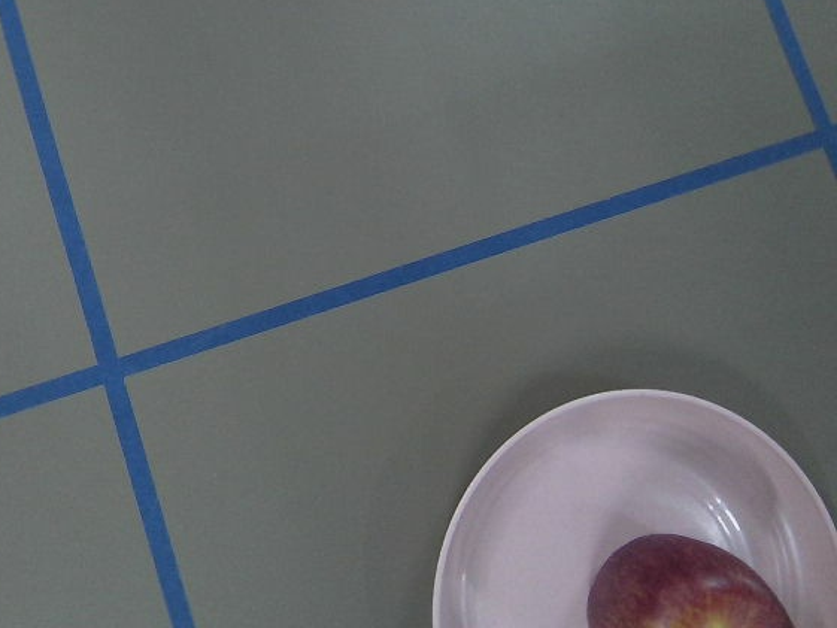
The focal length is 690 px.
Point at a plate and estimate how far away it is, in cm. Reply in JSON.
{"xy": [616, 467], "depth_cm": 34.2}
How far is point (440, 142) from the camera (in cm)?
36.5
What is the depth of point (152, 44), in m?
0.362
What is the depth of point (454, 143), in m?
0.366
